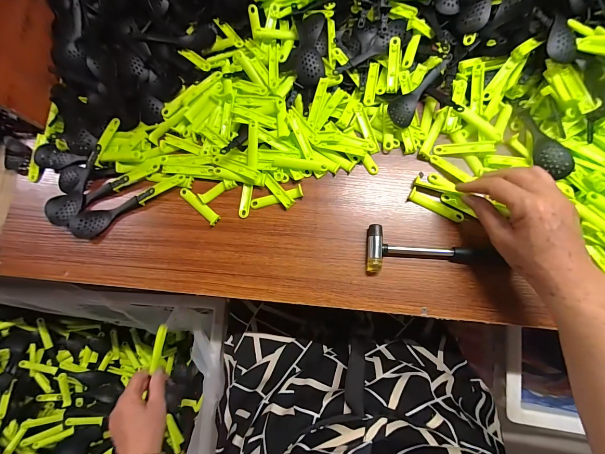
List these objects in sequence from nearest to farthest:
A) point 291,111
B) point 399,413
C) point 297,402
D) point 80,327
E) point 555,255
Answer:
point 555,255
point 399,413
point 297,402
point 291,111
point 80,327

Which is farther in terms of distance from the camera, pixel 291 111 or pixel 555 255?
pixel 291 111

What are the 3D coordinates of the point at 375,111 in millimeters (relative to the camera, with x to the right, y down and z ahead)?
(106, -168, 425)

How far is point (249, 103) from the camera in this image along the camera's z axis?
43.5 cm

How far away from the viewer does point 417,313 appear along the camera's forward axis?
374 millimetres

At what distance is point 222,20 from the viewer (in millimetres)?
463

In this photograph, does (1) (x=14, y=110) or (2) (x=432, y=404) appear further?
(1) (x=14, y=110)

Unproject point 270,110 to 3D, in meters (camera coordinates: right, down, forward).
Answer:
(-0.047, -0.169, 0.427)

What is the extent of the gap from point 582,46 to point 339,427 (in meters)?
0.54

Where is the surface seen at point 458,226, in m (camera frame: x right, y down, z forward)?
(0.208, -0.001, 0.391)

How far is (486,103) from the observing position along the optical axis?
40.7 cm

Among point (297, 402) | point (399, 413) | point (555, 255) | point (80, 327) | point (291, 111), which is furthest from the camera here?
point (80, 327)

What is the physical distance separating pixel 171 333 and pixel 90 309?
0.23 metres

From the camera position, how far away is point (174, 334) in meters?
0.80

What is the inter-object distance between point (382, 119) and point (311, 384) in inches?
15.36

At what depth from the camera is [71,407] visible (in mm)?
708

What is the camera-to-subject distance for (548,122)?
38.9 cm

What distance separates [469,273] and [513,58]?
293 mm

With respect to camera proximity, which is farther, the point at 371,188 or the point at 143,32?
the point at 143,32

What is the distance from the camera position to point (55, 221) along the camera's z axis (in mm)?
425

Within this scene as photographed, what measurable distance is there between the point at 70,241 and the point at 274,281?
31.0 centimetres

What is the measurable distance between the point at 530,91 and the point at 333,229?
13.23 inches

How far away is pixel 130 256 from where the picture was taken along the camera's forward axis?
0.42 meters
